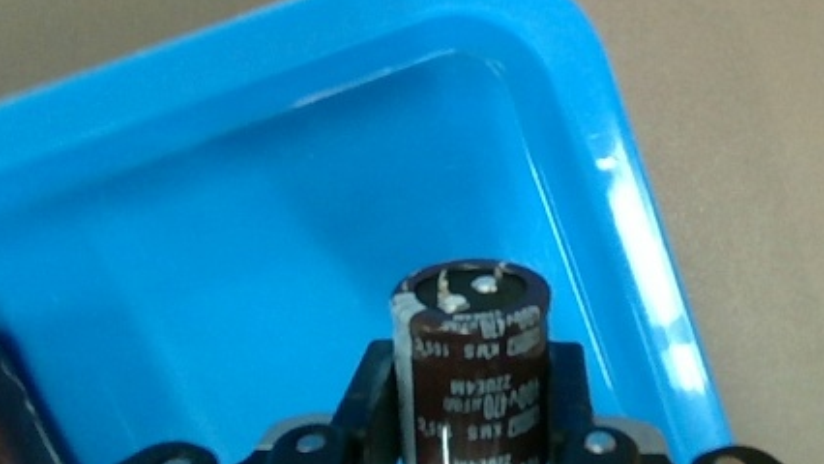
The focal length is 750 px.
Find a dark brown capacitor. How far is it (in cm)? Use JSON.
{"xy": [469, 399], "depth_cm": 13.2}
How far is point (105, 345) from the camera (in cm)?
20.4
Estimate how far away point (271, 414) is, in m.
0.21
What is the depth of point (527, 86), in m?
0.19
